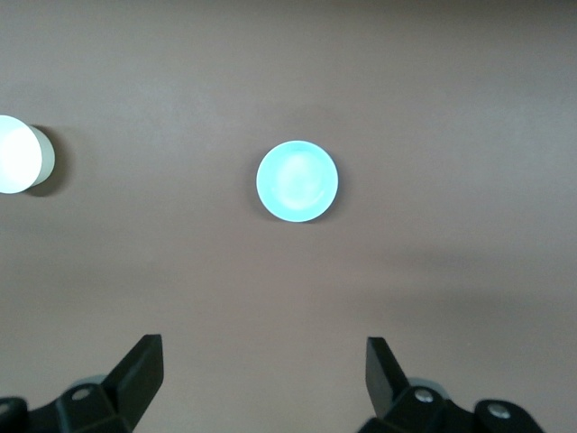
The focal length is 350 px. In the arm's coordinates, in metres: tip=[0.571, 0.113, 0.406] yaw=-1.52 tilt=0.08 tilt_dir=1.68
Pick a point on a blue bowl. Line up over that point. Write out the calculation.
Blue bowl: pixel (297, 181)
Spot straight below the gripper: (301, 224)
Gap right in the image: about -0.006 m
Gap up in the image: about 0.069 m
Image right, in the arm's axes = (cos(yaw), sin(yaw)) = (cos(-1.52), sin(-1.52)) = (0.051, -0.999)
Image up, in the arm's axes = (-sin(yaw), cos(yaw)) = (0.999, 0.051)
Move = gap right * image right + gap up * image up = -0.006 * (0.051, -0.999) + 0.069 * (0.999, 0.051) = (0.069, 0.010) m
New position = tip + move = (0.571, 0.113) + (0.069, 0.010) = (0.640, 0.123) m
Distance to move = sqrt(0.069^2 + 0.010^2) = 0.070 m
Lined up already (within 0.02 m)? 0.070 >= 0.02, so no
